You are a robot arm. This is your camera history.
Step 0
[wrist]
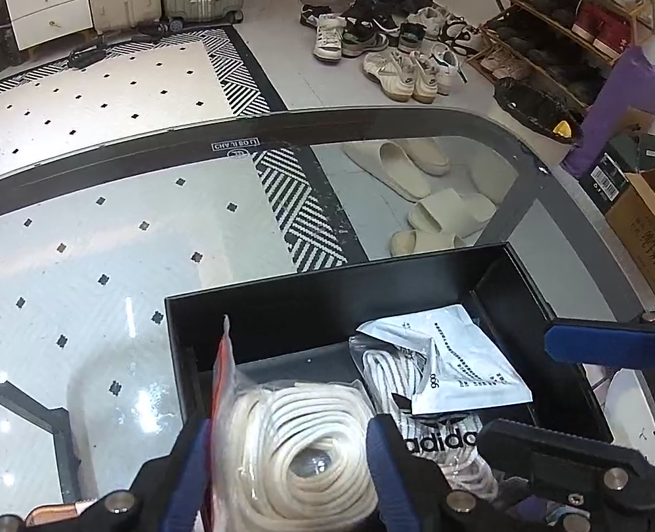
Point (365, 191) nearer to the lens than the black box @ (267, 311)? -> no
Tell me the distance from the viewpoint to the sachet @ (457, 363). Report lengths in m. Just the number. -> 0.189
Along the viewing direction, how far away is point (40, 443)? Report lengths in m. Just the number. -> 0.479
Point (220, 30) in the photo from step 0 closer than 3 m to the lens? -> yes
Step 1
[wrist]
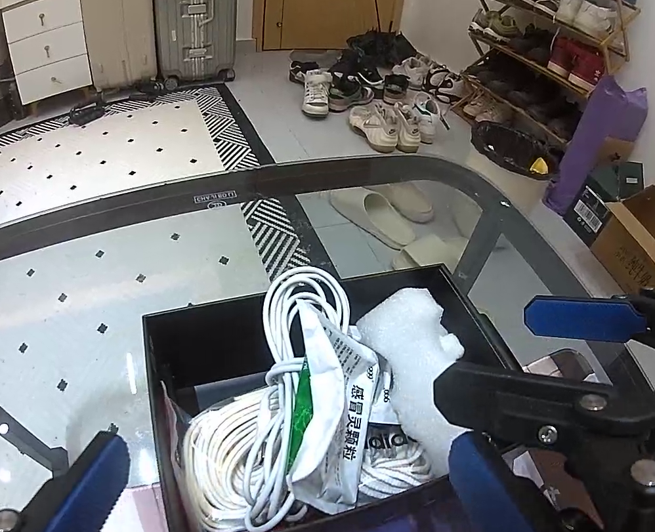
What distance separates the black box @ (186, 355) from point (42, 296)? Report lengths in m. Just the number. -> 0.759
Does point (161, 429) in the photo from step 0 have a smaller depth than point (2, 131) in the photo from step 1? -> yes
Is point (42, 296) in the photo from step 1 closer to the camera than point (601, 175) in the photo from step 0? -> yes
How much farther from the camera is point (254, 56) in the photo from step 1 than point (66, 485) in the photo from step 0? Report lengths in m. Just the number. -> 1.475
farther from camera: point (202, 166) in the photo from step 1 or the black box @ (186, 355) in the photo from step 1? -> point (202, 166) in the photo from step 1
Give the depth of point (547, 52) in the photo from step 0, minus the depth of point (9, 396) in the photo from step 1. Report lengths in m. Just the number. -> 0.659
